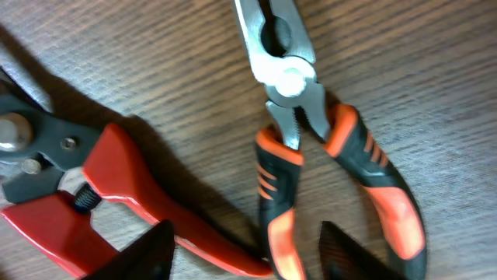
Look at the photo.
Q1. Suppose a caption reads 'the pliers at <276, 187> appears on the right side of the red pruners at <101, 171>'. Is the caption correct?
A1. Yes

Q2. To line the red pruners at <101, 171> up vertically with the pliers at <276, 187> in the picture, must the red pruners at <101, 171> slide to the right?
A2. Yes

